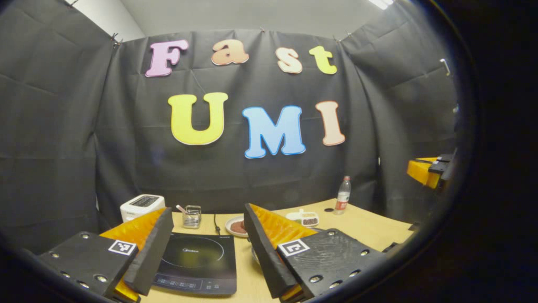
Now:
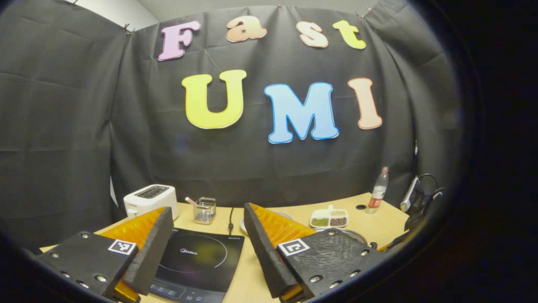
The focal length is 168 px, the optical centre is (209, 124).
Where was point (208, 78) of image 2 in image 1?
[193, 98]
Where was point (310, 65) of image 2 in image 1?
[284, 90]
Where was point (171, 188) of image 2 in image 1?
[161, 198]
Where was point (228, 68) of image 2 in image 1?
[211, 90]
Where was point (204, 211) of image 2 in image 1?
[191, 217]
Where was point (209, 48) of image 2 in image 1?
[194, 69]
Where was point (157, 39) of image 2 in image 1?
[145, 54]
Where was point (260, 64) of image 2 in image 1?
[240, 88]
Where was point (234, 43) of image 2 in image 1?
[218, 66]
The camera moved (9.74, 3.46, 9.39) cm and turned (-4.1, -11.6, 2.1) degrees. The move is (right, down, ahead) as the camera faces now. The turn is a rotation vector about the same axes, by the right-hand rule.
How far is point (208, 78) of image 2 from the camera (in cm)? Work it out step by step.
Same point in image 1: (193, 98)
Lens distortion: too large to triangulate
Depth by eye ≈ 87.0 cm
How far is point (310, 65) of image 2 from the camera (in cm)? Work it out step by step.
Same point in image 1: (284, 90)
Lens distortion: too large to triangulate
Depth by eye ≈ 75.3 cm
